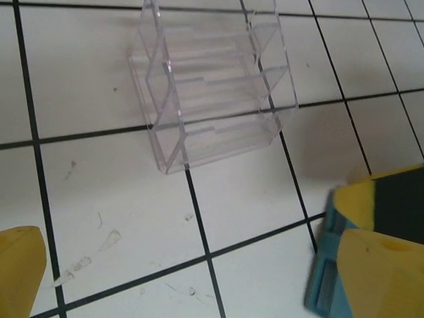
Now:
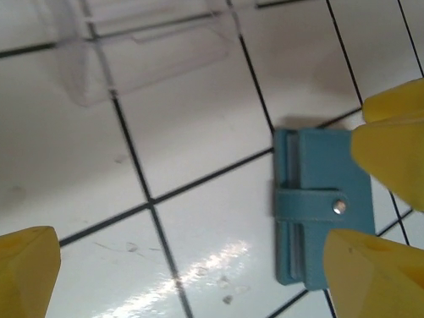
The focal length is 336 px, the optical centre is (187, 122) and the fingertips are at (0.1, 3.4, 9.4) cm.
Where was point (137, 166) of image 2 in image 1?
[200, 224]
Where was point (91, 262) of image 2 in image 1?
[162, 300]
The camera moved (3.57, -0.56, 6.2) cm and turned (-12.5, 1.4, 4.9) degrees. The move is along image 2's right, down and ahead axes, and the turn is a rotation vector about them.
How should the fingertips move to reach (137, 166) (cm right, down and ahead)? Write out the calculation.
Same point in image 1: (200, 224)
Lens distortion: small
Corrected for the turn = (200, 224) rotated by (12.5, -1.4, -4.9) degrees = (197, 147)
Shift in x = 197 - 137 = 60 px
Pixels from centre = 197 - 187 = 10 px
Depth = (focal length * move right - pixels from centre * move ahead) / shift = (336 * 3.57 - 10 * 6.2) / 60 = (1199.52 - 62) / 60 = 1137.52 / 60 = 19.0 cm
Right of the camera = (x - centre x) * depth / focal length = (137 - 187) * 19.0 / 336 = -2.8 cm
Down from the camera = (y - centre y) * depth / focal length = (166 - 122) * 19.0 / 336 = 2.5 cm
Offset = (right, down, depth) - fingertips = (-2.8, 2.5, 19.0) - (0.1, 3.4, 9.4) = (-2.9, -0.9, 9.6) cm
Between the fingers? no
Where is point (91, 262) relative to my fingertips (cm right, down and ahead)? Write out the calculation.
Same point in image 1: (162, 300)
Lens distortion: small
Corrected for the turn = (162, 300) rotated by (12.5, -1.4, -4.9) degrees = (167, 217)
Shift in x = 167 - 91 = 76 px
Pixels from centre = 167 - 187 = -20 px
Depth = (focal length * move right - pixels from centre * move ahead) / shift = (336 * 3.57 - (-20) * 6.2) / 76 = (1199.52 - (-124)) / 76 = 1323.52 / 76 = 17.4 cm
Right of the camera = (x - centre x) * depth / focal length = (91 - 187) * 17.4 / 336 = -5.0 cm
Down from the camera = (y - centre y) * depth / focal length = (262 - 122) * 17.4 / 336 = 7.2 cm
Offset = (right, down, depth) - fingertips = (-5.0, 7.2, 17.4) - (0.1, 3.4, 9.4) = (-5.1, 3.8, 8.0) cm
Between the fingers? no
